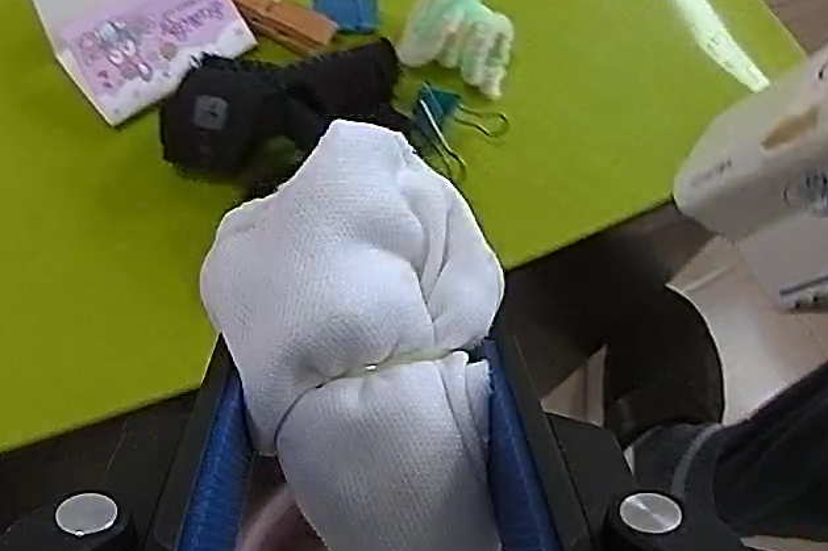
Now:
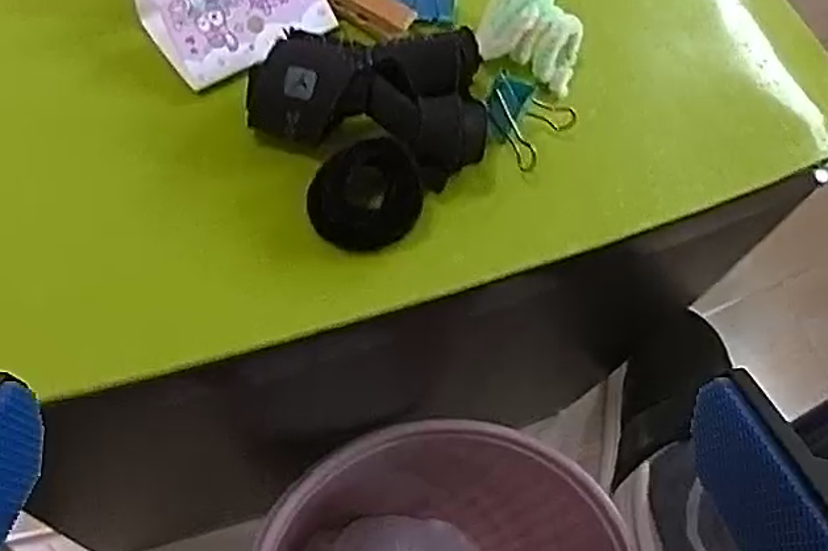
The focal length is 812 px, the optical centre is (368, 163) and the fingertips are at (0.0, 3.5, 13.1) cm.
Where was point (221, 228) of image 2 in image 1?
[150, 266]
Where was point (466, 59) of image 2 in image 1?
[383, 74]
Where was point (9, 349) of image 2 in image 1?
out of view
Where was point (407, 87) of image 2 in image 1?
[321, 108]
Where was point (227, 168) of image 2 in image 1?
[151, 204]
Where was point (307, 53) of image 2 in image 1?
[217, 80]
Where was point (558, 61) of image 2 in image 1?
[487, 63]
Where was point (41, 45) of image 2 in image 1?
out of view
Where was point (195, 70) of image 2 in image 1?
[110, 104]
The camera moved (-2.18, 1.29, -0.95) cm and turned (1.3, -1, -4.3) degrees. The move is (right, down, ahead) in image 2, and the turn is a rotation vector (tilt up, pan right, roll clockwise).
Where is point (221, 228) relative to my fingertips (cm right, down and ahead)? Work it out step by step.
Same point in image 1: (150, 266)
Lens distortion: too large to triangulate
Depth ≈ 26.3 cm
Right of the camera = (x - centre x) · depth / focal length = (221 - 368) · 26.3 / 812 = -4.8 cm
Down from the camera = (y - centre y) · depth / focal length = (228 - 163) · 26.3 / 812 = 2.1 cm
From the fingertips = (right, down, depth) - fingertips = (-4.8, 2.1, 26.3) - (0.0, 3.5, 13.1) = (-4.8, -1.4, 13.2) cm
Between the fingers? no
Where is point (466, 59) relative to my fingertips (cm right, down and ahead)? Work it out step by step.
Same point in image 1: (383, 74)
Lens distortion: small
Corrected for the turn = (383, 74) rotated by (-1.3, 1, 4.3) degrees = (403, 94)
Disparity in x = 403 - 466 = -63 px
Pixels from centre = 403 - 368 = 35 px
Depth = (focal length · move right - pixels from centre · move ahead) / disparity = (812 · (-2.18) - 35 · (-0.95)) / (-63) = (-1770.16 - (-33.25)) / (-63) = -1736.91 / (-63) = 27.6 cm
Right of the camera = (x - centre x) · depth / focal length = (466 - 368) · 27.6 / 812 = 3.3 cm
Down from the camera = (y - centre y) · depth / focal length = (59 - 163) · 27.6 / 812 = -3.5 cm
From the fingertips = (right, down, depth) - fingertips = (3.3, -3.5, 27.6) - (0.0, 3.5, 13.1) = (3.3, -7.0, 14.5) cm
Between the fingers? no
